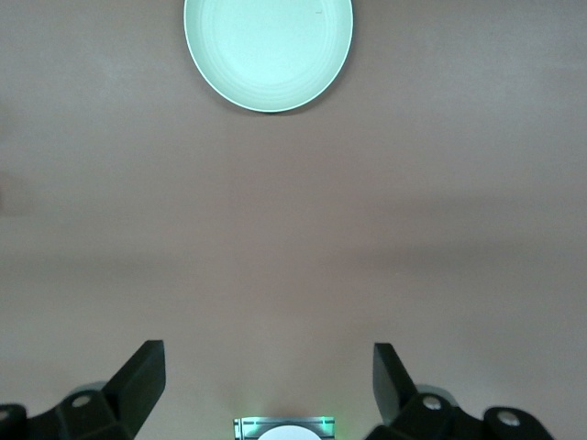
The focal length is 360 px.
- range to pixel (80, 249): 584 mm
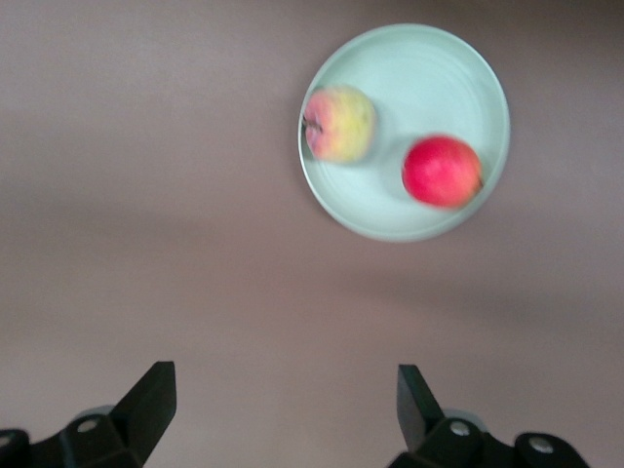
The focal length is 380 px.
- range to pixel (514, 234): 449 mm
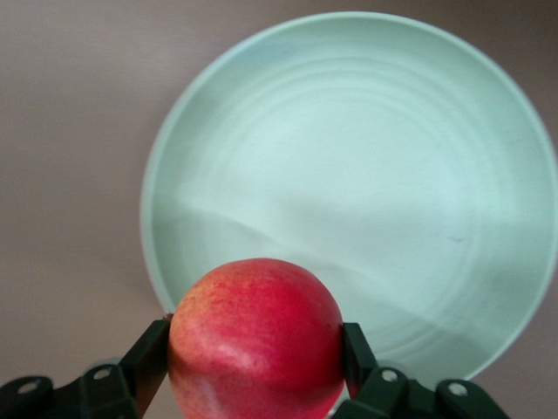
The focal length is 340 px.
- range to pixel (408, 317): 212 mm
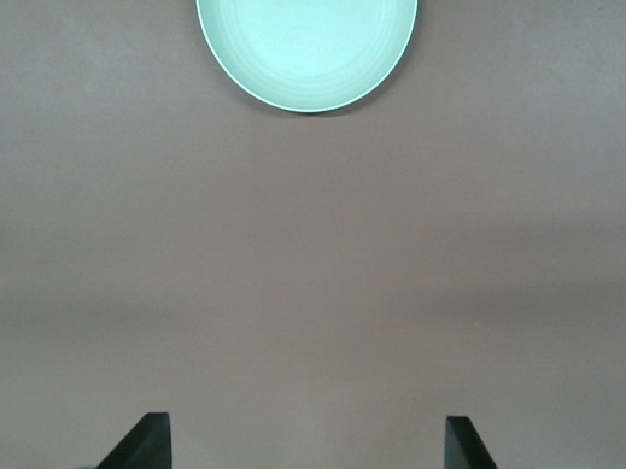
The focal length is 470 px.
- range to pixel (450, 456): 135 mm
